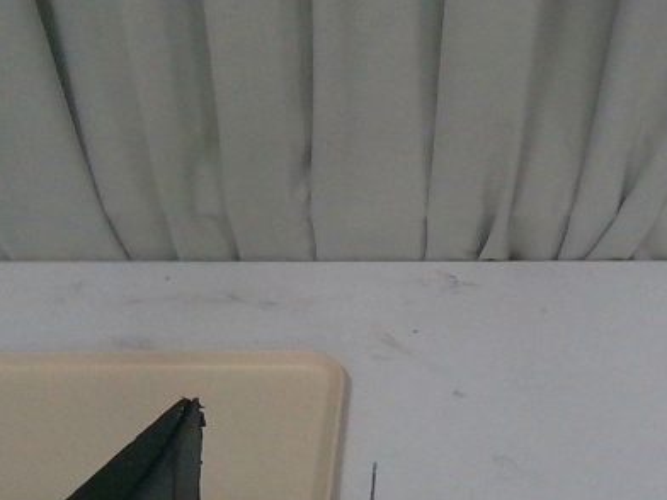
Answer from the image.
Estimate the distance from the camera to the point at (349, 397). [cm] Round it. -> 48 centimeters
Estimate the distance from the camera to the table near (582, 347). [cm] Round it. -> 51 centimeters
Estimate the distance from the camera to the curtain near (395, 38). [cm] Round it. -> 50 centimeters
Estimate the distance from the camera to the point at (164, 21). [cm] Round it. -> 50 centimeters
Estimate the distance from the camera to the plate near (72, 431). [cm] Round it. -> 47 centimeters
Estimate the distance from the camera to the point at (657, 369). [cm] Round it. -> 48 centimeters
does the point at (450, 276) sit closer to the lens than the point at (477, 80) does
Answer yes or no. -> no
